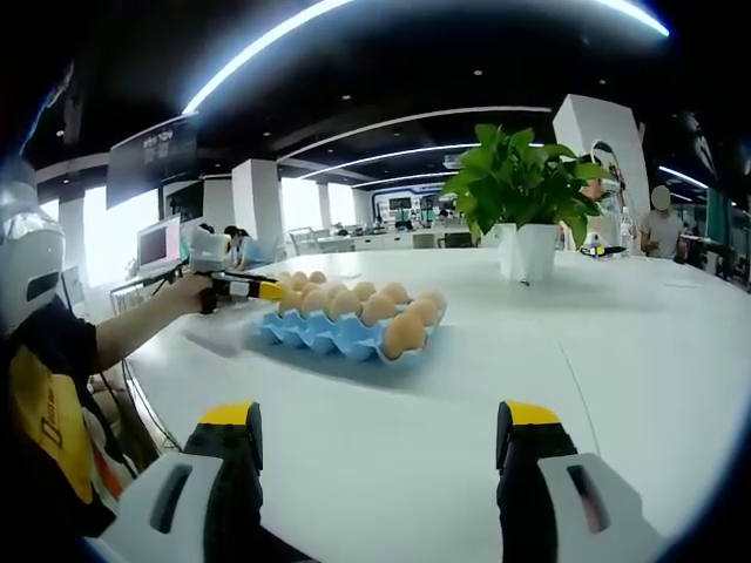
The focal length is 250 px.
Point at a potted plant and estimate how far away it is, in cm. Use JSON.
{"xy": [518, 187], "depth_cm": 40.0}
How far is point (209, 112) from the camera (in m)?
1.867
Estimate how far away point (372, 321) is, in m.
0.272
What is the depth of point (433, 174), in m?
5.288
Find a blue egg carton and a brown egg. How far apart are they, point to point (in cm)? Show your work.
Blue egg carton: at (343, 333), depth ≈ 26.7 cm
Brown egg: at (379, 307), depth ≈ 27.6 cm
Gap in the image plane ≈ 4.9 cm
Depth gap = 27.6 - 26.7 = 0.9 cm
Distance = √(gap in the image plane² + depth gap²) = √(4.9² + 0.9²) = 5.0 cm
